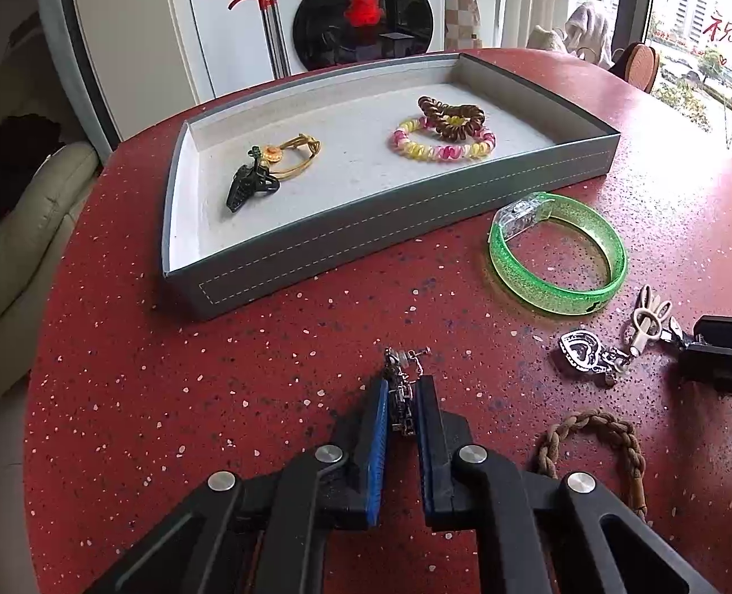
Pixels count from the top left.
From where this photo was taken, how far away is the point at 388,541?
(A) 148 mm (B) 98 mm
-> (B)
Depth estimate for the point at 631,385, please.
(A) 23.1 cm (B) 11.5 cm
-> (B)
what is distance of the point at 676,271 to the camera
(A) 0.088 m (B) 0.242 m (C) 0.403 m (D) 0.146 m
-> (D)
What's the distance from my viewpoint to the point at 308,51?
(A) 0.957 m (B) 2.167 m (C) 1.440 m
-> (A)
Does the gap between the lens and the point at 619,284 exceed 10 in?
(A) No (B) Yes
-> (A)
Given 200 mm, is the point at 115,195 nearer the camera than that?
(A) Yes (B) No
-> (B)
